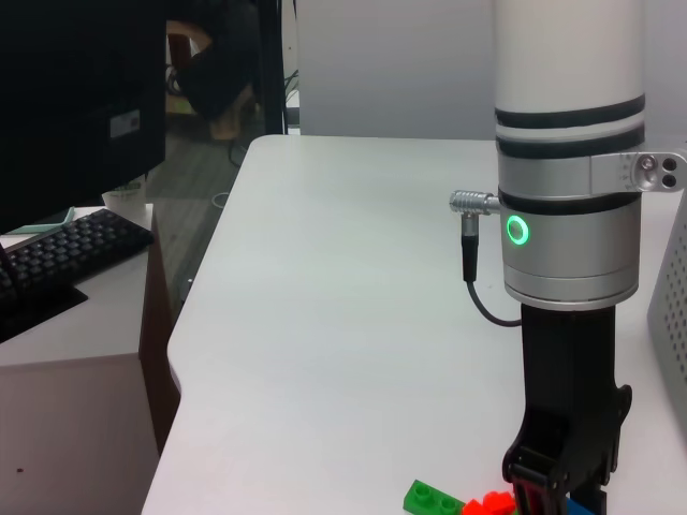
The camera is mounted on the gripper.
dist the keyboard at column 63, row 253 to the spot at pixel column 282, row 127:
55.1 cm.
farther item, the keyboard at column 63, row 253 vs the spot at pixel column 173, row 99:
The spot at pixel column 173, row 99.
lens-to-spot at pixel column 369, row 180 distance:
69.7 cm.
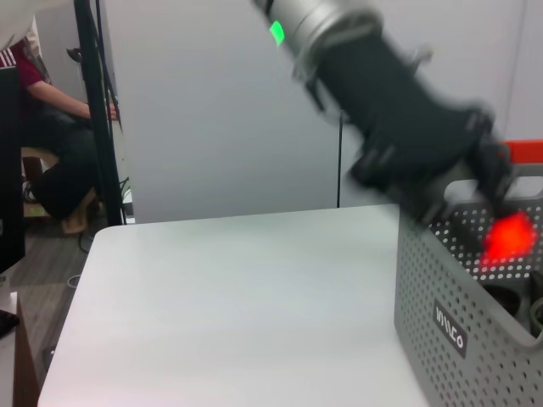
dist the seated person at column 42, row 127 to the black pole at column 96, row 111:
124.8 cm.
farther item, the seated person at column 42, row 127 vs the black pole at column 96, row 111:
The seated person.
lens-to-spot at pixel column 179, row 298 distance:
63.2 cm.
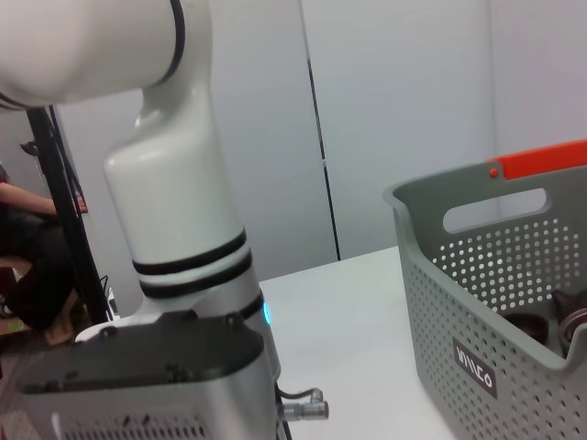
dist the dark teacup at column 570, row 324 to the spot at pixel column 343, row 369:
23.4 cm.
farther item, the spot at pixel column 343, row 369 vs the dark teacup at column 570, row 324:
The spot at pixel column 343, row 369.
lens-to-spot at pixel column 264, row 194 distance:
92.9 cm.
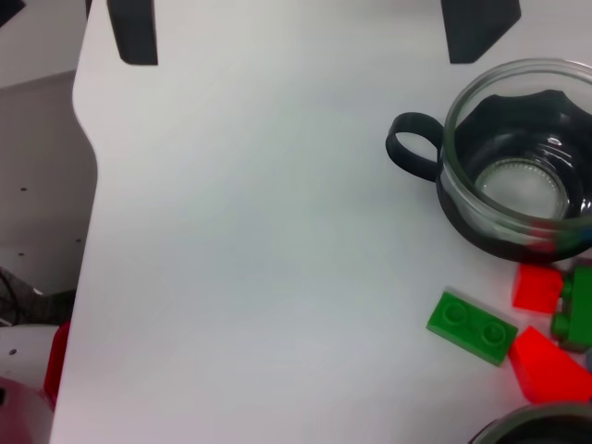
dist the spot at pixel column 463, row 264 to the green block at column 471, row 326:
3.1 cm.
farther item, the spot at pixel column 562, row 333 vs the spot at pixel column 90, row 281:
The spot at pixel column 90, row 281.
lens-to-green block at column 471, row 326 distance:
22.3 cm.
